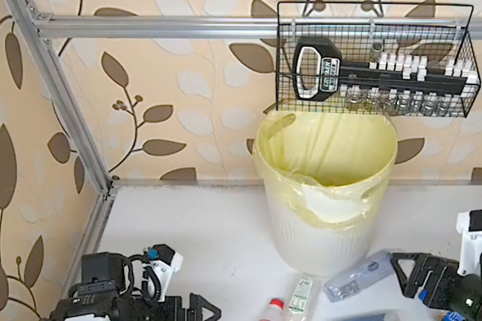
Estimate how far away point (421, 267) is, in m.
0.64
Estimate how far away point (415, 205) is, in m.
1.21
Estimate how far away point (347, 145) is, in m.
1.03
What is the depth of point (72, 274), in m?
1.12
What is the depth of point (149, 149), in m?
1.19
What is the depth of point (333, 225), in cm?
87.8
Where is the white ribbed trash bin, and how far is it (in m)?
(326, 205), 0.837 m
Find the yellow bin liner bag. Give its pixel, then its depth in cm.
(339, 167), 105.9 cm
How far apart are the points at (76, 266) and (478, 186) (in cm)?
99.7
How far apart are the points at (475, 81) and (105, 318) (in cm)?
69.7
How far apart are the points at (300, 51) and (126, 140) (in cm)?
55.4
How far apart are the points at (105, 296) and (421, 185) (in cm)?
83.9
